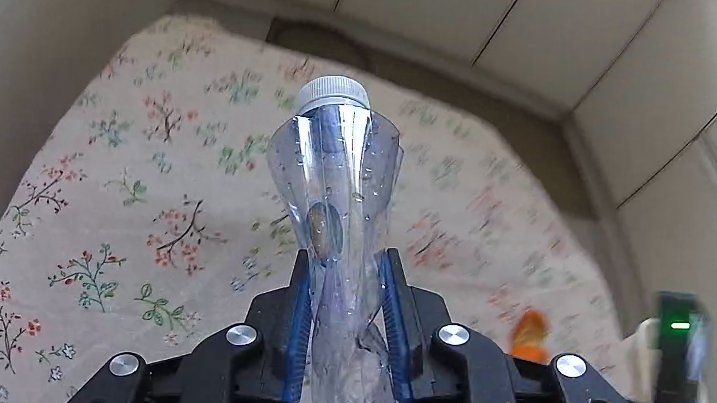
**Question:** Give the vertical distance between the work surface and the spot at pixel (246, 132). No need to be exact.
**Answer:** ~0cm

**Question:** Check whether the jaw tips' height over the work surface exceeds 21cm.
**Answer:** no

